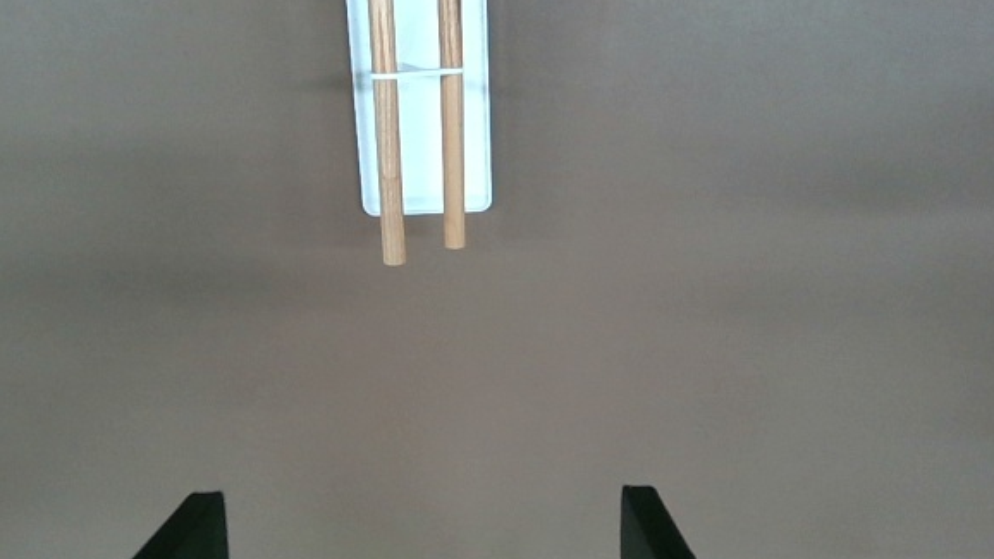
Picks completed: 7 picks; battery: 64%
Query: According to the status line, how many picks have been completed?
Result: 7 picks
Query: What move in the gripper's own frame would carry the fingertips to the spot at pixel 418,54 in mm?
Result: Should be 28 mm to the left, 176 mm up and 345 mm forward.
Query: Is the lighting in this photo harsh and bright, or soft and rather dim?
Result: The lighting is soft and rather dim.
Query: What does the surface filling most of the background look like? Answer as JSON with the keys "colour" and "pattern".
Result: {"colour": "greyish brown", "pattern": "plain"}
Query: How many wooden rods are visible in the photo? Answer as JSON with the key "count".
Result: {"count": 2}
